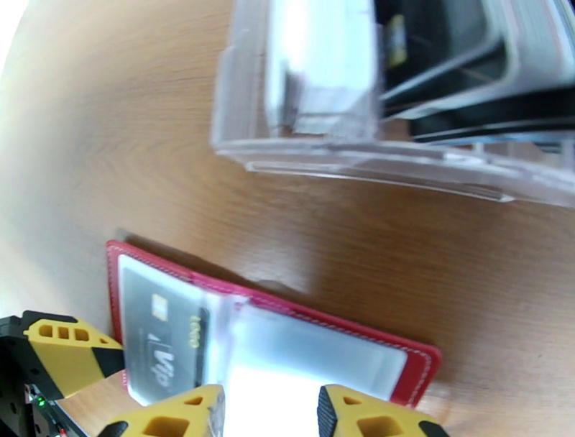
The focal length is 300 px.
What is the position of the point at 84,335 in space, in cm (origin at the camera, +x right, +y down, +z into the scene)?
(-11.2, 5.5, 13.6)

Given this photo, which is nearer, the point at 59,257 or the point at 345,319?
the point at 345,319

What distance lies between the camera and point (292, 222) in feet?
0.350

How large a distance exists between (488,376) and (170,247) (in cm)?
14.6

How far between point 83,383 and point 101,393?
0.077 meters

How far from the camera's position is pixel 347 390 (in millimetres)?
80

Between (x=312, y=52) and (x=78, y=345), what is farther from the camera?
(x=78, y=345)

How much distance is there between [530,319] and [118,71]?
22.4 cm

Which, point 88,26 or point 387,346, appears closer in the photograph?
point 387,346

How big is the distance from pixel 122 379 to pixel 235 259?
0.136 meters

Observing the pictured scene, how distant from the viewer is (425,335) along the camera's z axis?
0.095 meters

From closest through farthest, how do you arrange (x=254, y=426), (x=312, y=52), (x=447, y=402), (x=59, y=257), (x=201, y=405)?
(x=312, y=52) → (x=201, y=405) → (x=447, y=402) → (x=254, y=426) → (x=59, y=257)

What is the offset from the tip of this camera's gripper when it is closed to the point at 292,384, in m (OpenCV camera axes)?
(0.002, 0.010, 0.023)

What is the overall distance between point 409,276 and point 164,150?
0.111m

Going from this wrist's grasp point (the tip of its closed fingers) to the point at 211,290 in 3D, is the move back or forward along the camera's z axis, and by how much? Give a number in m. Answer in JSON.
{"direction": "forward", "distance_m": 0.028}

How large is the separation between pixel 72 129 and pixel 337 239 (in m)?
0.176

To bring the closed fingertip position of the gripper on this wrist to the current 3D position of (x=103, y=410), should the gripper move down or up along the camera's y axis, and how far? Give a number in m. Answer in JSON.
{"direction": "down", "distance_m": 0.105}

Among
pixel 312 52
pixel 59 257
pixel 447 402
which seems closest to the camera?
pixel 312 52

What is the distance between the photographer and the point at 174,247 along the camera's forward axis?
12.8 centimetres

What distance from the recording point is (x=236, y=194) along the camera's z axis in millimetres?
113

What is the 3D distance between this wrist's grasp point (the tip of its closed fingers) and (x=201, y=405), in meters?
0.031

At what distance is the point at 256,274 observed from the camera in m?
0.115

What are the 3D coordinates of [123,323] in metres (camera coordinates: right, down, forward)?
(-0.086, 0.046, 0.142)

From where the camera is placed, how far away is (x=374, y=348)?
100 millimetres

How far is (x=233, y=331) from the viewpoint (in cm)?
11.8

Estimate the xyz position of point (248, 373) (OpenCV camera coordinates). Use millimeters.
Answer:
(-15, 58, 120)

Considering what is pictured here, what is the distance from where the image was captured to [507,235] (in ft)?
0.261
